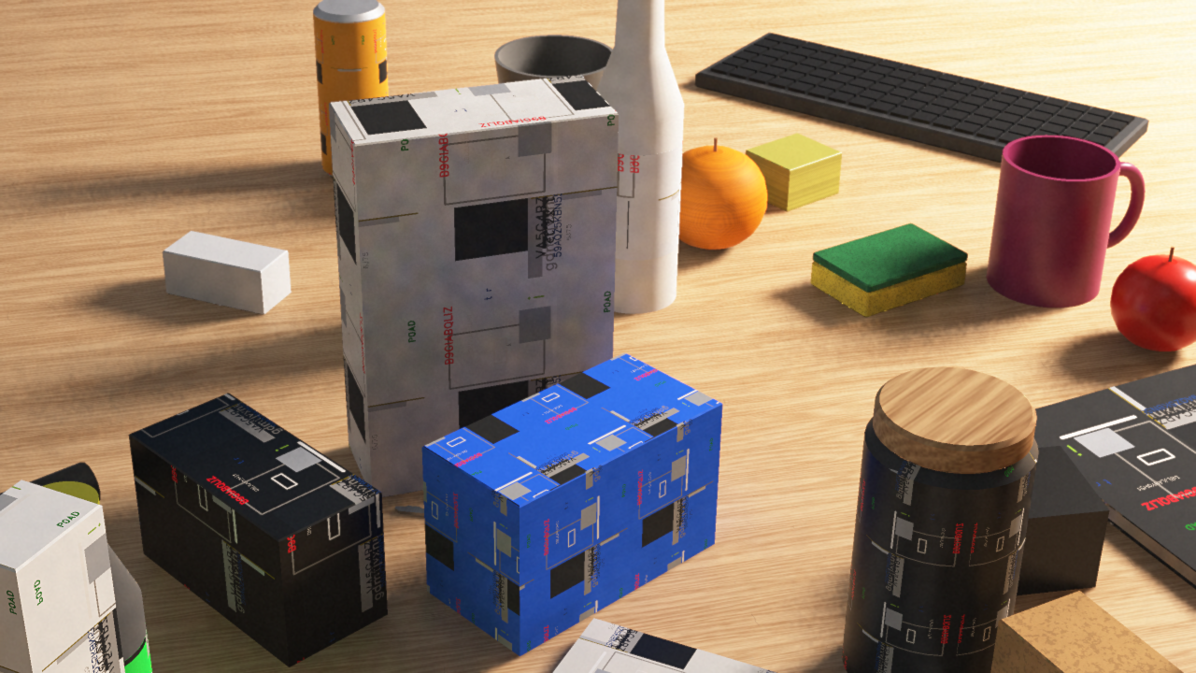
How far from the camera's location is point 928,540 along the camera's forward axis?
82.9cm

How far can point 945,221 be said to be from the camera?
53.90 inches

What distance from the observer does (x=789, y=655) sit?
3.024 feet

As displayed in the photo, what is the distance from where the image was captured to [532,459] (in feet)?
2.983

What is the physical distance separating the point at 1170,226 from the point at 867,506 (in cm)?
62.0

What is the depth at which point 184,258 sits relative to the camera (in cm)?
122.8

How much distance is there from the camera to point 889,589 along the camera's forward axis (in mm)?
852

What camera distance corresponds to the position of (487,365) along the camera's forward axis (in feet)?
3.347

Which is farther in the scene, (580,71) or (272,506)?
(580,71)

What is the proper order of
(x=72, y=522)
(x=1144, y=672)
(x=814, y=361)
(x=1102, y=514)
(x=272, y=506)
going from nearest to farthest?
1. (x=72, y=522)
2. (x=1144, y=672)
3. (x=272, y=506)
4. (x=1102, y=514)
5. (x=814, y=361)

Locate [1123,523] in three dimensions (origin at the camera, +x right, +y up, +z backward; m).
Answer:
(0.291, -0.104, -1.020)

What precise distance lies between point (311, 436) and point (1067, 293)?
1.703 feet

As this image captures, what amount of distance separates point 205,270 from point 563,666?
0.460 meters

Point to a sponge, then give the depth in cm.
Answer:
[889,269], 124.2 cm

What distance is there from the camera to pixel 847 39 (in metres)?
1.712

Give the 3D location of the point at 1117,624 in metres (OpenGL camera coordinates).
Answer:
(0.237, -0.131, -0.841)

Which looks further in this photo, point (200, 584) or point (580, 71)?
point (580, 71)

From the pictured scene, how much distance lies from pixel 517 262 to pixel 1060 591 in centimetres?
33.7
